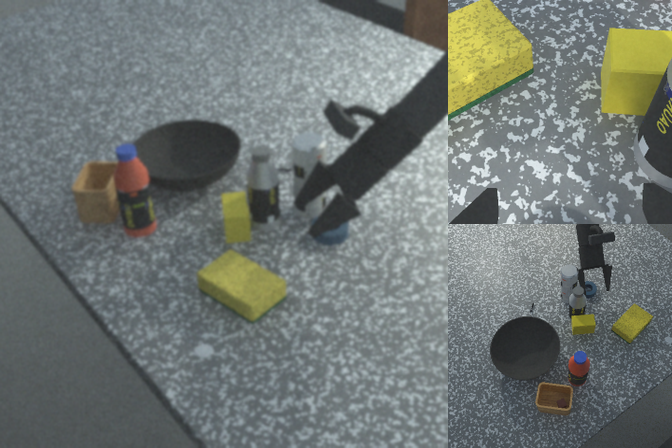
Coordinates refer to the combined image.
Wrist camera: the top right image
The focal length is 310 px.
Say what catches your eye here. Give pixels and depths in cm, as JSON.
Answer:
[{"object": "block", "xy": [635, 67], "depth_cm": 19.6}]

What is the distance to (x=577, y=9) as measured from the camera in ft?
0.987

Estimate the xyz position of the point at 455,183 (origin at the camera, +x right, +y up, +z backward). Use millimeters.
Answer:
(-70, -47, -207)

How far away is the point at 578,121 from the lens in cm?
23.5

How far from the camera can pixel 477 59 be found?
8.64 inches

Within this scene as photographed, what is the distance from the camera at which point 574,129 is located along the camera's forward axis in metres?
0.231

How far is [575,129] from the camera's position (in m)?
0.231

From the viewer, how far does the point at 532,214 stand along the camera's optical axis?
0.652ft

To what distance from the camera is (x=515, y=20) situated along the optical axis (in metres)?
0.291

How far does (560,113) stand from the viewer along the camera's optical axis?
0.780 feet
